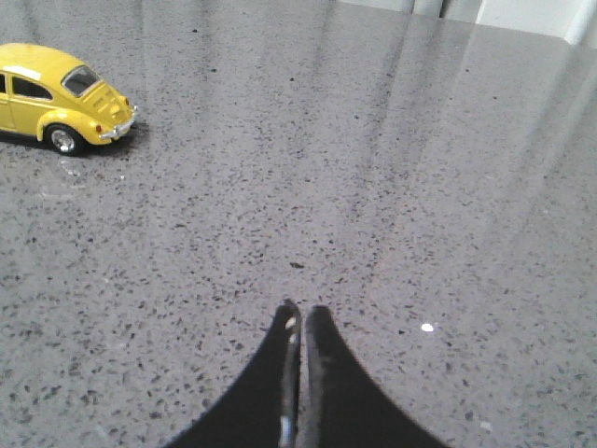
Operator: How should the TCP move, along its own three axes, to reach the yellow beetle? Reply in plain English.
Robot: The fingertips will meet the yellow beetle after a gripper-frame move of 12.8 centimeters left, 4.2 centimeters up and 15.0 centimeters forward.
